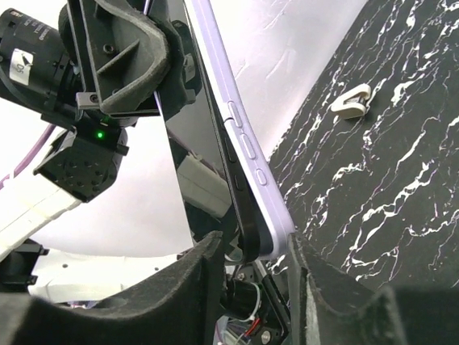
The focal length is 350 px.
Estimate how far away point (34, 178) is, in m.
0.34
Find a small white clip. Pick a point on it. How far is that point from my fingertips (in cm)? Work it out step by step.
Where the fingertips would meet: pixel (254, 239), depth ≈ 14.9 cm
Small white clip: pixel (348, 107), depth ≈ 56.0 cm
Forward = object depth - fingertip depth = 56.0 - 14.9 = 41.1 cm
Right of the fingertips ≈ 13.0 cm
Down from the fingertips ≈ -16.2 cm
Distance = √(forward² + right² + down²) = √(41.1² + 13.0² + (-16.2)²) = 46.1 cm
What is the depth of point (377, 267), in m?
0.42
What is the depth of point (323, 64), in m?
0.74
